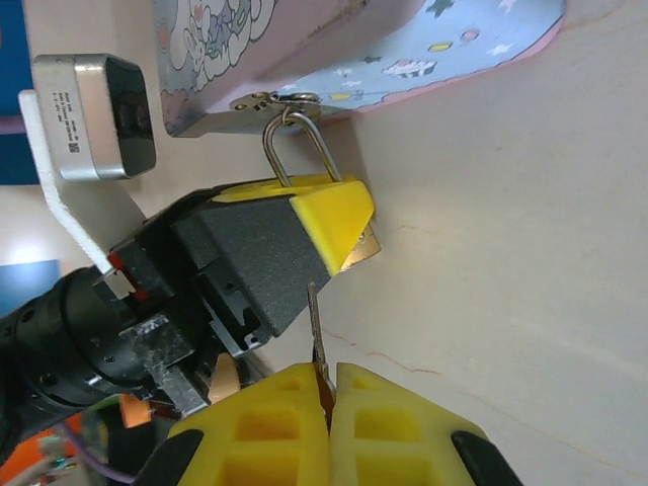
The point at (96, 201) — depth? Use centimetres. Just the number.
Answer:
15.4
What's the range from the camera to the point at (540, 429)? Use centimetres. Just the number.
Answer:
13.6
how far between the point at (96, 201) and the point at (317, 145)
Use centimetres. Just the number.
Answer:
9.0
